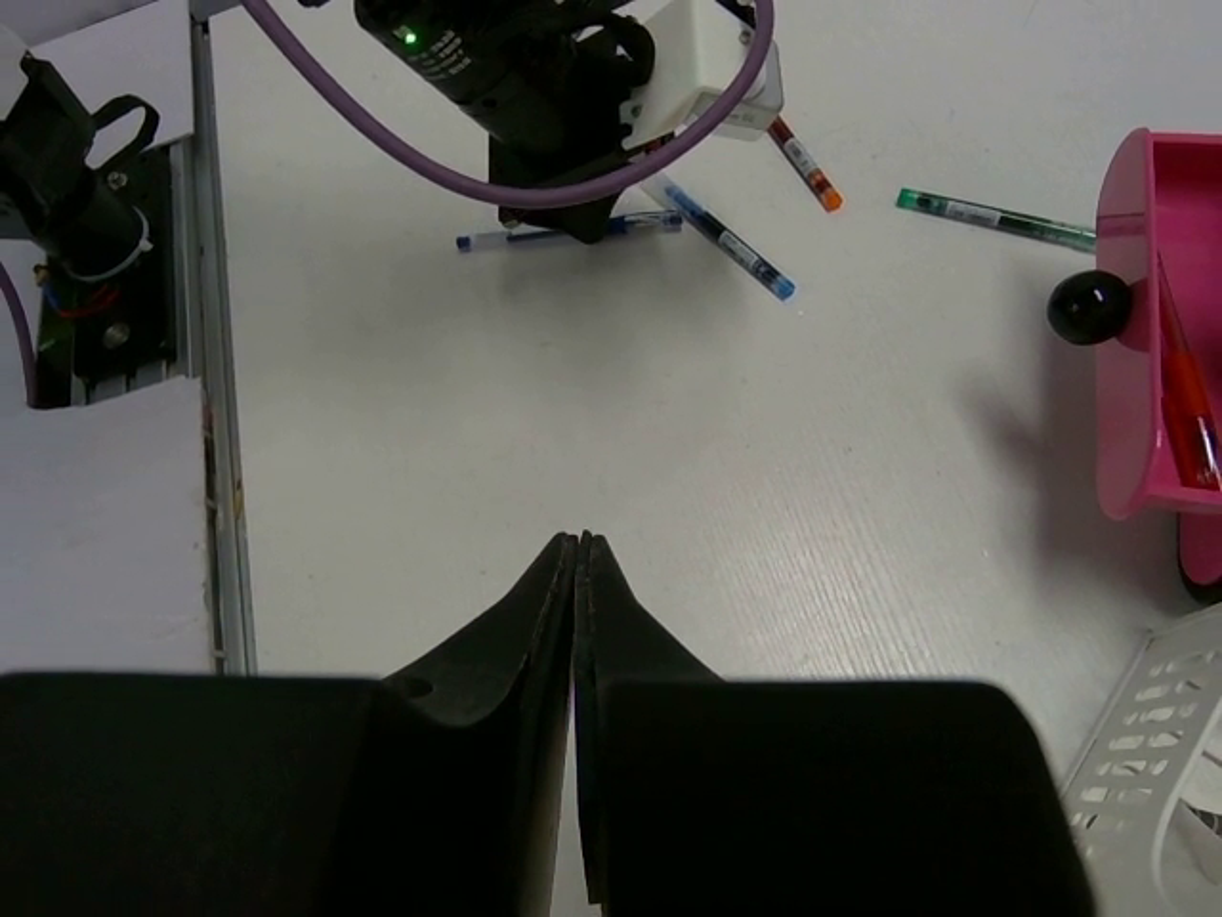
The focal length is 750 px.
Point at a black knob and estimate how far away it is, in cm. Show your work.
Position in the image: (1093, 304)
Endpoints: (1090, 272), (1090, 344)
Apparent size = 344 − 272 = 72 px
Actual size ≈ 2.9 cm
Distance = focal length × actual size ÷ apparent size = 750 × 2.9 ÷ 72 = 30.2 cm
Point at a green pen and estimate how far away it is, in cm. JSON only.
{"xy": [1020, 224], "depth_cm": 42.9}
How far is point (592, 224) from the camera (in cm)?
44.2
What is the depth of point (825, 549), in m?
0.38
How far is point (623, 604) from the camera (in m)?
0.11
